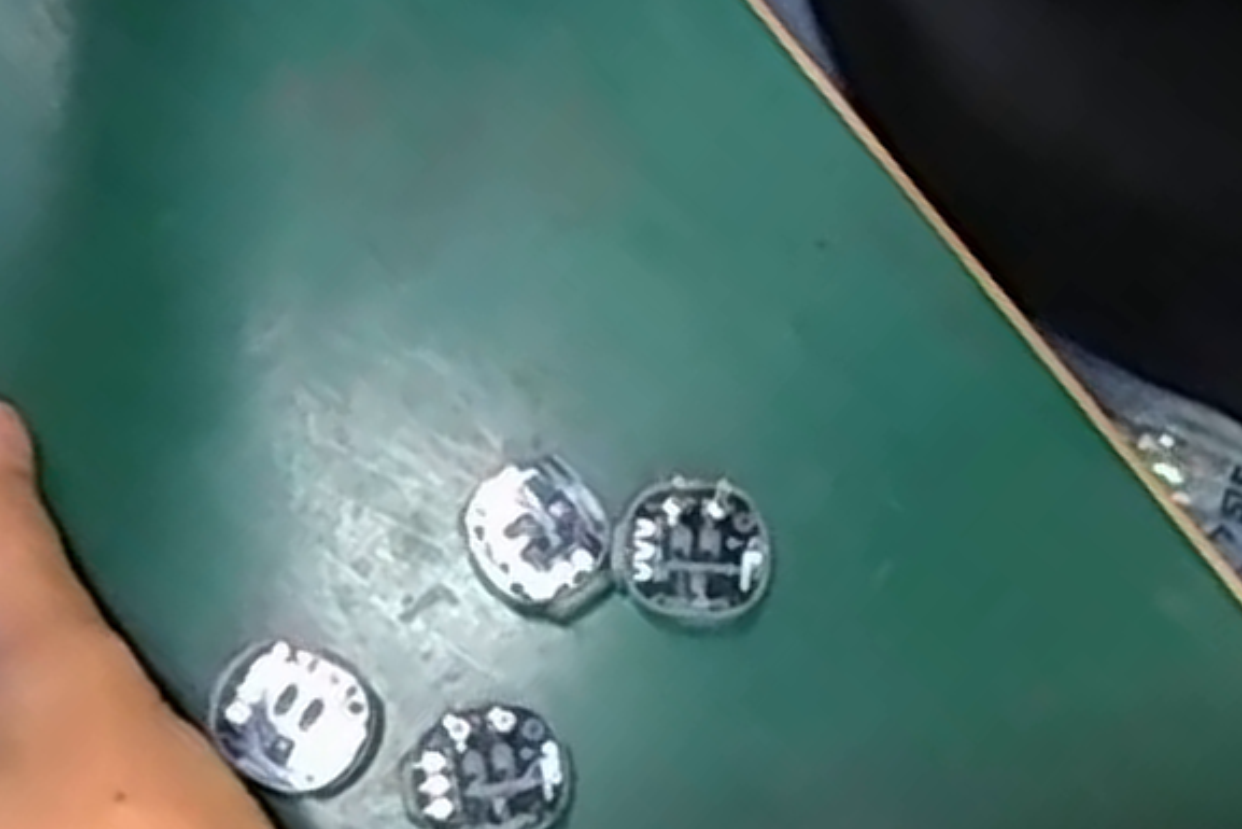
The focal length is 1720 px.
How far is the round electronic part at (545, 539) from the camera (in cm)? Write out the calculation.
Endpoints: (544, 457), (544, 621)
Real size ≈ 3.0 cm
Size in the image = 621 - 457 = 164 px
Depth = focal length · real size / size in the image = 1720 · 3.0 / 164 = 31.5 cm
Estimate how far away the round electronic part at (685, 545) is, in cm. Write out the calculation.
Endpoints: (615, 554), (774, 554)
Real size ≈ 2.9 cm
Size in the image = 774 - 615 = 159 px
Depth = focal length · real size / size in the image = 1720 · 2.9 / 159 = 31.4 cm
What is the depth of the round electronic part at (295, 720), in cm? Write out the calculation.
Endpoints: (209, 720), (383, 720)
Real size ≈ 3.1 cm
Size in the image = 383 - 209 = 174 px
Depth = focal length · real size / size in the image = 1720 · 3.1 / 174 = 30.6 cm
